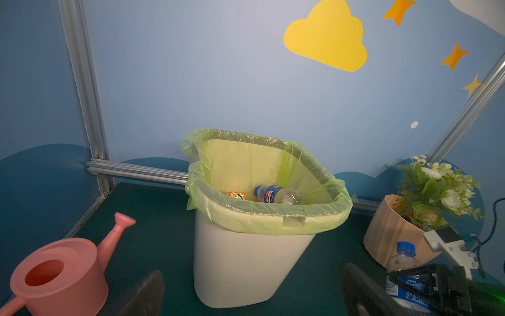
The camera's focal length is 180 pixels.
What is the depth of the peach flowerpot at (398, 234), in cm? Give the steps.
Physical span ≈ 16.3 cm
Edge pixels: (371, 255), (413, 224)
Span in the image = √((413 - 371)² + (255 - 224)²) = 52 px
Distance from the camera = focal length · physical span / span in the image = 180 · 16.3 / 52 = 56.4 cm
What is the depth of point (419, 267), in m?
0.32
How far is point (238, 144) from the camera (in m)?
0.41
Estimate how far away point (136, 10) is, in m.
0.40
